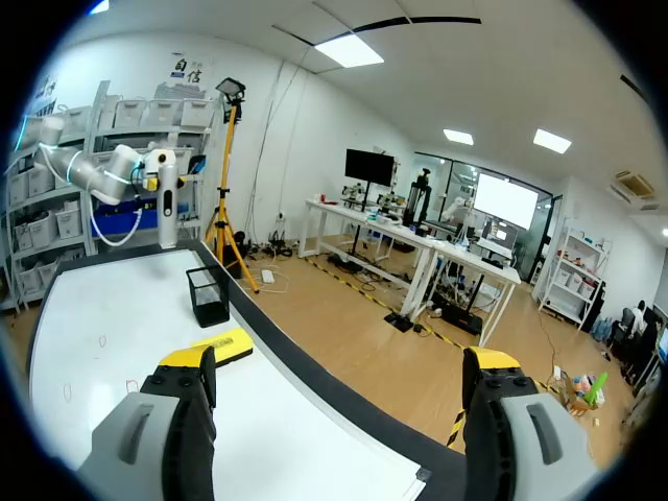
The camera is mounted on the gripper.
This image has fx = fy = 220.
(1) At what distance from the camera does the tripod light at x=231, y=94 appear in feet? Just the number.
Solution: 4.2
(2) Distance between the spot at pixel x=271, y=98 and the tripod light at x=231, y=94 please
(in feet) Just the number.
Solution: 3.8
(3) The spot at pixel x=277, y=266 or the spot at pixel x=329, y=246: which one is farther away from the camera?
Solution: spot at pixel x=329, y=246
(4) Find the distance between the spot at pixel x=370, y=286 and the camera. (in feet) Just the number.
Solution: 7.9
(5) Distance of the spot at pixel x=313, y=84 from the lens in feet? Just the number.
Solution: 8.3
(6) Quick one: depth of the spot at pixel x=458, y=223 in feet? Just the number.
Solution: 8.3
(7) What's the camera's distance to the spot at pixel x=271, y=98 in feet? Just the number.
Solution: 7.2
